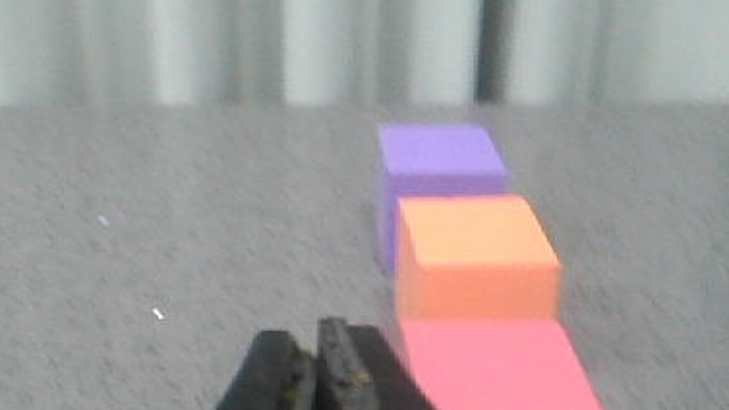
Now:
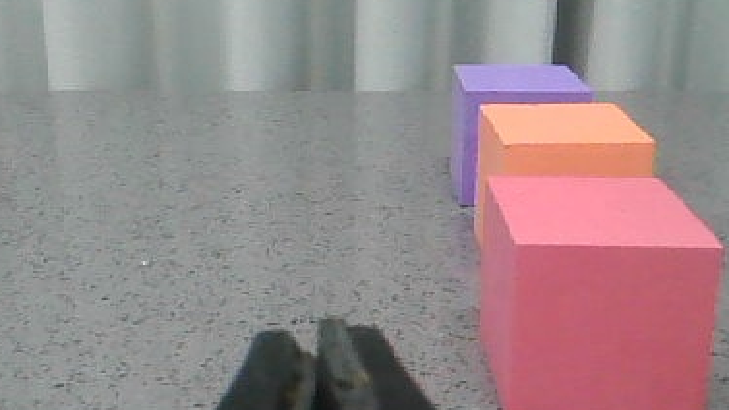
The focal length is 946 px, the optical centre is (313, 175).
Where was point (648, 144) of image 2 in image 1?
[553, 265]
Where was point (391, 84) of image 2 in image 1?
[320, 98]
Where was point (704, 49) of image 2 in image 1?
[622, 55]
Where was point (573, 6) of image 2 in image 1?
[497, 16]
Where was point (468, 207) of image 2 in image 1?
[392, 277]
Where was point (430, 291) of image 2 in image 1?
hidden
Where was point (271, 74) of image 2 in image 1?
[200, 85]
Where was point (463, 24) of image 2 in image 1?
[390, 33]
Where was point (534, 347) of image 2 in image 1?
out of view
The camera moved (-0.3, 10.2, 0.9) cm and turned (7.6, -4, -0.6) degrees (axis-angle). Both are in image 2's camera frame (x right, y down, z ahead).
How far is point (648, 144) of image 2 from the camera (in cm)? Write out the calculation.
In image 1: (553, 265)
Lens distortion: small
Without the rotation = (553, 265) rotated by (-7.6, 4, 0.6) degrees = (629, 400)
Shift in y = 400 - 144 = 256 px
Pixels from centre = 400 - 175 = 225 px
Depth = (focal length × move down - pixels from centre × move ahead) / shift = (946 × 10.2 - 225 × 0.9) / 256 = (9649.2 - 202.5) / 256 = 9446.7 / 256 = 36.9 cm
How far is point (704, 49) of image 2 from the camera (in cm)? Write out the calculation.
In image 1: (622, 55)
Lens distortion: small
Without the rotation = (622, 55) rotated by (-7.6, 4, 0.6) degrees = (695, 183)
Shift in y = 183 - 49 = 134 px
Pixels from centre = 183 - 175 = 8 px
Depth = (focal length × move down - pixels from centre × move ahead) / shift = (946 × 10.2 - 8 × 0.9) / 134 = (9649.2 - 7.2) / 134 = 9642 / 134 = 72.0 cm
